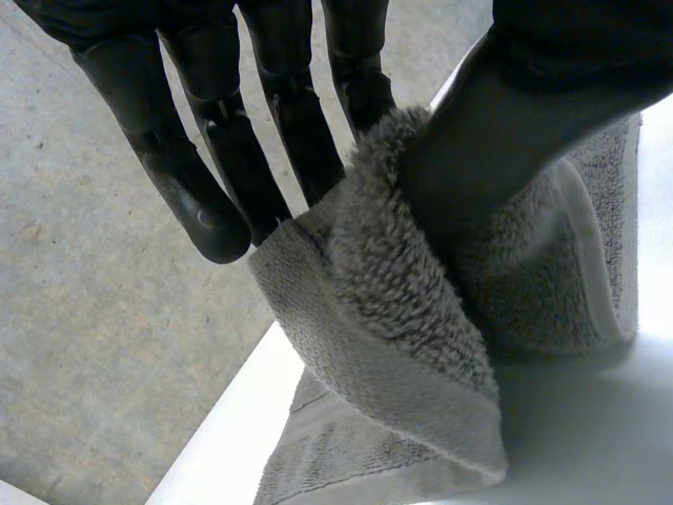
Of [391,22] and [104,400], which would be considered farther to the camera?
[391,22]

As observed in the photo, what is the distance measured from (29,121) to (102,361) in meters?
0.41

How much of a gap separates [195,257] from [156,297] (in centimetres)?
9.4

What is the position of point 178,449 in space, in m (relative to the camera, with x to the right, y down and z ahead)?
(-0.273, 0.333, 0.703)

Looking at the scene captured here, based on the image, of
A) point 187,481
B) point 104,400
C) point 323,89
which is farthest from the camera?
point 323,89

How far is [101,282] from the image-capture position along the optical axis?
68.4 centimetres

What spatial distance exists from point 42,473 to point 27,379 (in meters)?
0.15

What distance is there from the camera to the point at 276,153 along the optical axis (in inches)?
31.48

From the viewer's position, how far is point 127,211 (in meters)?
0.70

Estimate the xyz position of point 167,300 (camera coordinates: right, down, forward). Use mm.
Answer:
(-295, 77, 716)

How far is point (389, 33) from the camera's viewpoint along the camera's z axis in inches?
35.60

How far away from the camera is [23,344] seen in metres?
0.64

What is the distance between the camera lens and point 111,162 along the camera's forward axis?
2.303ft

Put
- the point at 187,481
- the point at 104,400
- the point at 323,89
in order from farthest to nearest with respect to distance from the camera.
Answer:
the point at 323,89
the point at 104,400
the point at 187,481

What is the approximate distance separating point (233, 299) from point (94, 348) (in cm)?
23.8

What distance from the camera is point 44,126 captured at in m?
0.67

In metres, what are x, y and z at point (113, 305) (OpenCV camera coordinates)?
(-0.376, 0.083, 0.687)

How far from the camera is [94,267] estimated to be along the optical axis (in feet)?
2.24

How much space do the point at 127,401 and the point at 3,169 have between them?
421 millimetres

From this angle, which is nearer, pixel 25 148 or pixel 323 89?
pixel 25 148

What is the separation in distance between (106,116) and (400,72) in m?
0.59

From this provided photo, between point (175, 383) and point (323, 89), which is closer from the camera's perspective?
point (175, 383)

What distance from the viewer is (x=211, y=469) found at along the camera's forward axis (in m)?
0.52
